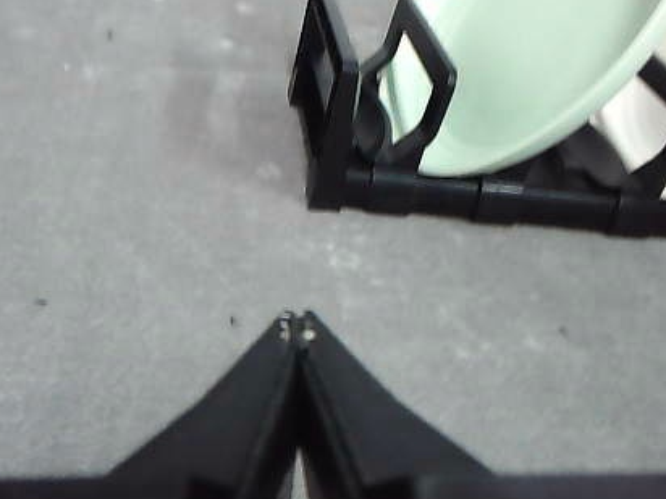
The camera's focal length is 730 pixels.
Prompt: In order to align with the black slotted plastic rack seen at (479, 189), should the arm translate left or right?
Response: Right!

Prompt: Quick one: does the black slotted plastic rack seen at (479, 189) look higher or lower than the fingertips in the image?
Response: In the image, the black slotted plastic rack seen at (479, 189) appears higher than the fingertips.

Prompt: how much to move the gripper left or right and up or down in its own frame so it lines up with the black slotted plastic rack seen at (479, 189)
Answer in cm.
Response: The gripper should go 9.3 cm right and 5.9 cm down.

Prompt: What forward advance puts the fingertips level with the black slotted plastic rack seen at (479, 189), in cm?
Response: Around 23.4 cm to go.

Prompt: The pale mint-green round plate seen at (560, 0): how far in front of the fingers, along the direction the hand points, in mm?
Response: Approx. 268 mm.

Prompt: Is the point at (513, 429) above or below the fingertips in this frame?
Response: The point at (513, 429) appears below the fingertips in the frame.

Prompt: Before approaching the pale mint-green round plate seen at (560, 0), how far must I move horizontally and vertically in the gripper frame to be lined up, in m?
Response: You'd move 0.134 m right and 0.030 m up.

